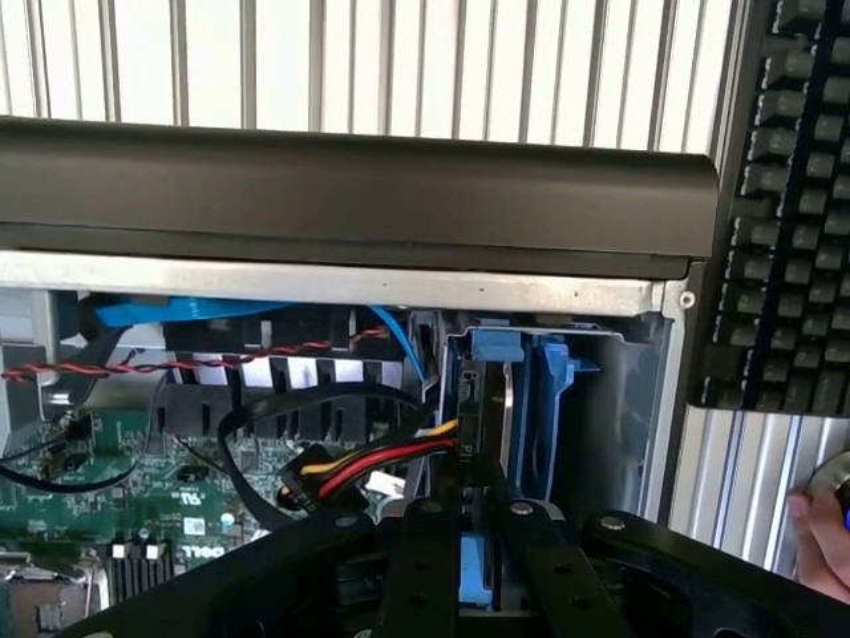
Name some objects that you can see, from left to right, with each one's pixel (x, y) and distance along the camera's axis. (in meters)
- green motherboard: [174, 499]; 0.326 m
- black keyboard: [780, 342]; 0.292 m

